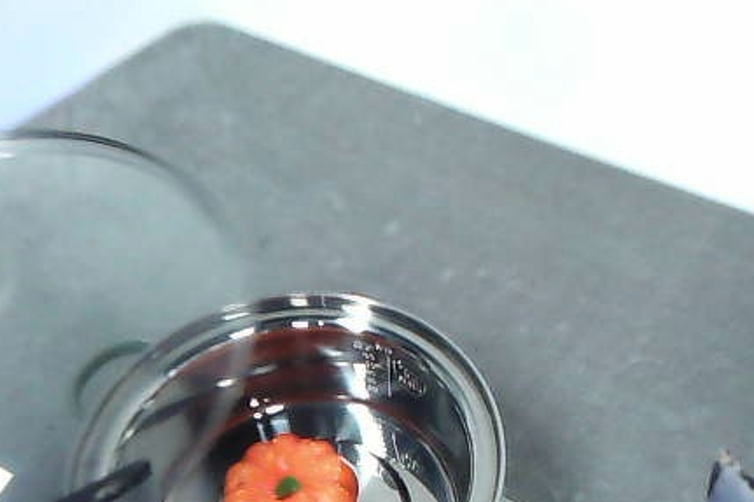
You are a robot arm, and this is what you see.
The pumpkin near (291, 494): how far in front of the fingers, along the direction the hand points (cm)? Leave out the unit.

26.5

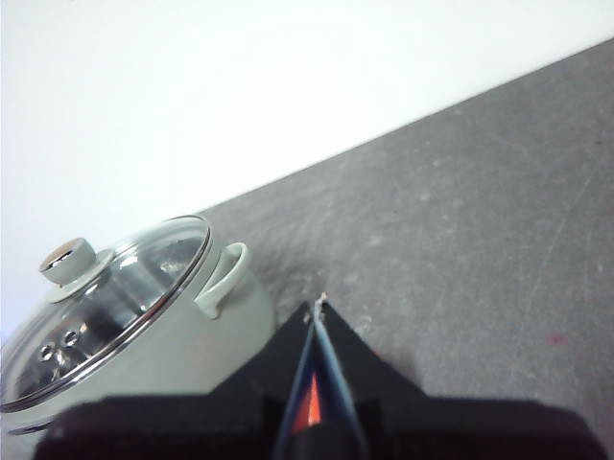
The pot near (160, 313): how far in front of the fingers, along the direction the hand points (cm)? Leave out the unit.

16.9

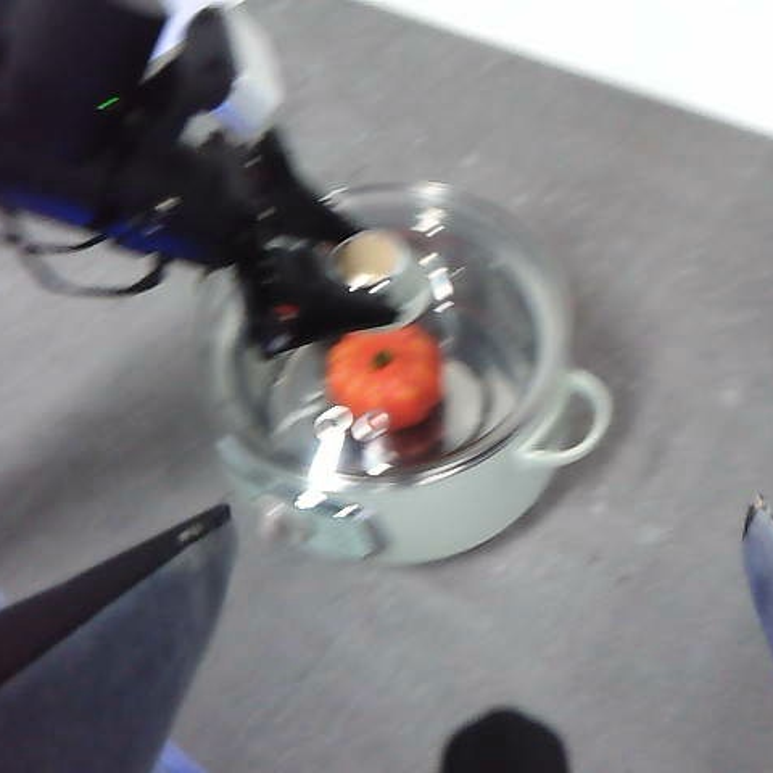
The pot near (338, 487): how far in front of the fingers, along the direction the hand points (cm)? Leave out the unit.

24.7

